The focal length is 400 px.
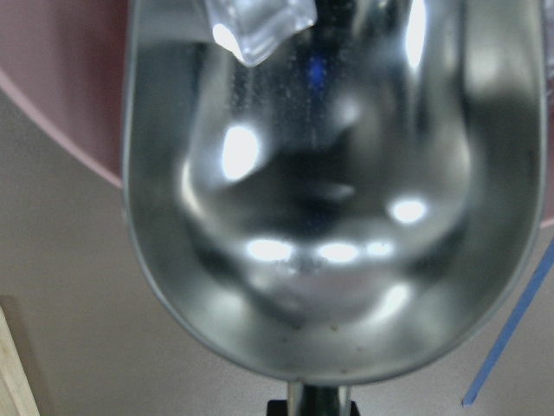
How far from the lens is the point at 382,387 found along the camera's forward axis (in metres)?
0.31

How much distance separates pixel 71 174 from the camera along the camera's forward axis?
0.655ft

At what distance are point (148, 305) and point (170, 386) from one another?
81 millimetres

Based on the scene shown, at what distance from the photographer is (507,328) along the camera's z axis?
0.948 feet

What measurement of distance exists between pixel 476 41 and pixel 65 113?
9.5 cm

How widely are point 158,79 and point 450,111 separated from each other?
0.07 metres

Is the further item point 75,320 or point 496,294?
point 75,320

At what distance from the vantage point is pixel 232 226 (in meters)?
0.10

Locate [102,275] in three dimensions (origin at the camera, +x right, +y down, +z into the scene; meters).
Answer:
(-0.103, 0.040, 0.234)

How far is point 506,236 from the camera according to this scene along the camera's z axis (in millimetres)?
94

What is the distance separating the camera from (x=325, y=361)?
10.0 cm

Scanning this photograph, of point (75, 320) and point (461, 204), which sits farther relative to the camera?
point (75, 320)

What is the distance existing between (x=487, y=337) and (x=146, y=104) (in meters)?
0.30

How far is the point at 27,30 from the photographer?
9.1 cm

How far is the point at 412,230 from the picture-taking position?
0.10 m

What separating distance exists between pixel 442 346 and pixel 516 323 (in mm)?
233

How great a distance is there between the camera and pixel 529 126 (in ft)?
0.28

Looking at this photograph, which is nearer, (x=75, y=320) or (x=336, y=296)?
(x=336, y=296)

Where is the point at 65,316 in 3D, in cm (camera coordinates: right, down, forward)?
(-13.2, 6.8, 24.8)

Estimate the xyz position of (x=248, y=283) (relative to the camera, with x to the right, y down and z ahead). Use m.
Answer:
(-0.008, 0.019, 0.101)
